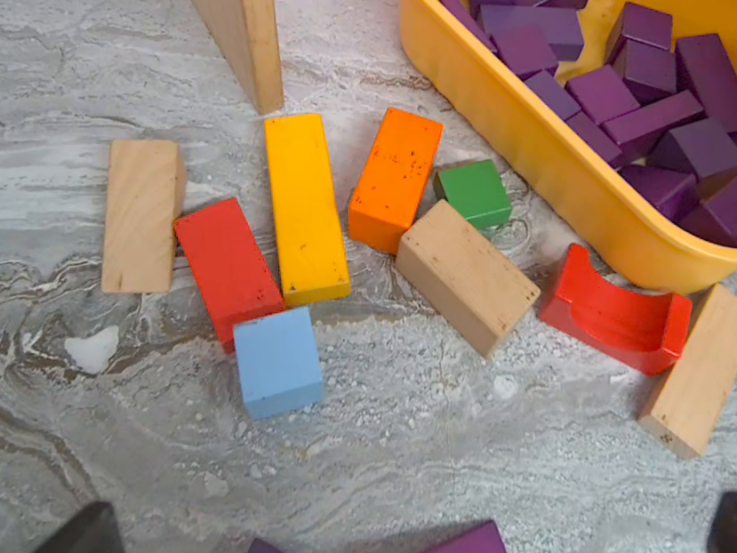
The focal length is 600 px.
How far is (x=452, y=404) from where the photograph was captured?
0.267 meters

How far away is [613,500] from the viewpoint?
25.5 centimetres

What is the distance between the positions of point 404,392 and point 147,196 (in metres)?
0.142

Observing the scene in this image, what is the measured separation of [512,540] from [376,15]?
0.895 feet

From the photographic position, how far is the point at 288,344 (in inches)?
9.62

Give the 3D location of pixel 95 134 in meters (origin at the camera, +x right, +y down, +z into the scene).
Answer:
(-0.138, -0.070, 0.311)

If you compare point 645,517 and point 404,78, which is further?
point 404,78

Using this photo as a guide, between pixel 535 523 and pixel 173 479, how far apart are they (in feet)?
0.472

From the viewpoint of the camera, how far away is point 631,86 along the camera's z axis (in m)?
0.304

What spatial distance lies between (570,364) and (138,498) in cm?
18.6

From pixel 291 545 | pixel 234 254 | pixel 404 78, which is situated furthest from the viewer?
pixel 404 78

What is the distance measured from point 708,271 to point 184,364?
22.6 cm

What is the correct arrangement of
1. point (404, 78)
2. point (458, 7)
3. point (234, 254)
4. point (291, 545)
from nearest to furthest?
point (291, 545) → point (234, 254) → point (458, 7) → point (404, 78)

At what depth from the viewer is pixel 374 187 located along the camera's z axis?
10.71 inches

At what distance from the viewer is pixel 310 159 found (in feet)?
0.962

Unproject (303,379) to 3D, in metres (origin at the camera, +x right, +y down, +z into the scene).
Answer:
(-0.024, 0.035, 0.240)

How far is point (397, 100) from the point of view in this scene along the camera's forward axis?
329 millimetres

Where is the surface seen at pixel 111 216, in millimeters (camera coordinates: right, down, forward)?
(-114, -27, 279)

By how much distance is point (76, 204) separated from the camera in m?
0.296

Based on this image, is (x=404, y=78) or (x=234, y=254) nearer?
(x=234, y=254)

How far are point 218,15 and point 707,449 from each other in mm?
302

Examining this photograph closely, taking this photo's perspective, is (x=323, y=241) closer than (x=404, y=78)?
Yes

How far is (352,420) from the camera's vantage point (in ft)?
0.867
